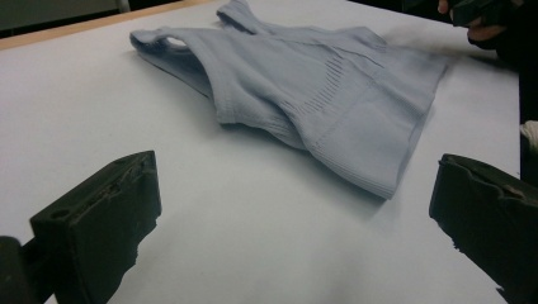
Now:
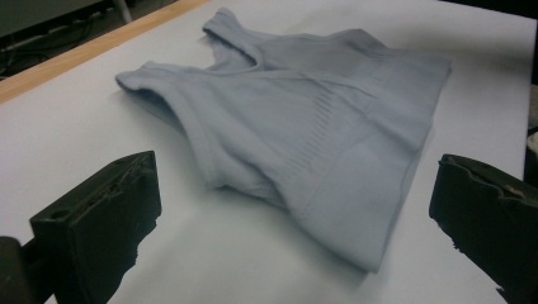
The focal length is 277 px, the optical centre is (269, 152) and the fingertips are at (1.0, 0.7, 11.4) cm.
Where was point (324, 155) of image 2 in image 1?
[336, 104]
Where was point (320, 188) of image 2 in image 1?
[334, 126]
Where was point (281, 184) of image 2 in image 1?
[296, 115]
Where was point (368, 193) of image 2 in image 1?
[379, 138]
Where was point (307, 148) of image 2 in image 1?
[320, 97]
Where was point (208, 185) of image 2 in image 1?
[222, 117]
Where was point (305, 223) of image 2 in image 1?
[319, 151]
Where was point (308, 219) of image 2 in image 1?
[323, 148]
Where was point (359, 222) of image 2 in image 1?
[372, 157]
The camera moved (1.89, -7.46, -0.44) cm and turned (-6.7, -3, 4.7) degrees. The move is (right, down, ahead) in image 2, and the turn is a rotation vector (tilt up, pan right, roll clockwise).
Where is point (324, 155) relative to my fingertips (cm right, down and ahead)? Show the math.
Same point in image 1: (336, 104)
Lens distortion: small
Corrected for the turn = (336, 104) rotated by (6.7, 3, -4.7) degrees = (348, 63)
Disparity in y = 63 - 155 = -92 px
Pixels from centre = 63 - 152 = -89 px
Depth = (focal length × move down - pixels from centre × move ahead) / disparity = (277 × (-7.46) - (-89) × (-0.44)) / (-92) = (-2066.42 - 39.16) / (-92) = -2105.58 / (-92) = 22.9 cm
Right of the camera = (x - centre x) × depth / focal length = (324 - 269) × 22.9 / 277 = 4.5 cm
Down from the camera = (y - centre y) × depth / focal length = (155 - 152) × 22.9 / 277 = 0.2 cm
Offset = (right, down, depth) - fingertips = (4.5, 0.2, 22.9) - (1.0, 0.7, 11.4) = (3.5, -0.5, 11.5) cm
Between the fingers? no
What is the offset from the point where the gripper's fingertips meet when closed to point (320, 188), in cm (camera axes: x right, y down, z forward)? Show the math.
Same point in image 1: (334, 126)
Lens distortion: small
Corrected for the turn = (334, 126) rotated by (6.7, 3, -4.7) degrees = (347, 86)
Disparity in y = 86 - 188 = -102 px
Pixels from centre = 86 - 152 = -66 px
Depth = (focal length × move down - pixels from centre × move ahead) / disparity = (277 × (-7.46) - (-66) × (-0.44)) / (-102) = (-2066.42 - 29.04) / (-102) = -2095.46 / (-102) = 20.5 cm
Right of the camera = (x - centre x) × depth / focal length = (320 - 269) × 20.5 / 277 = 3.8 cm
Down from the camera = (y - centre y) × depth / focal length = (188 - 152) × 20.5 / 277 = 2.7 cm
Offset = (right, down, depth) - fingertips = (3.8, 2.7, 20.5) - (1.0, 0.7, 11.4) = (2.8, 2.0, 9.1) cm
Between the fingers? no
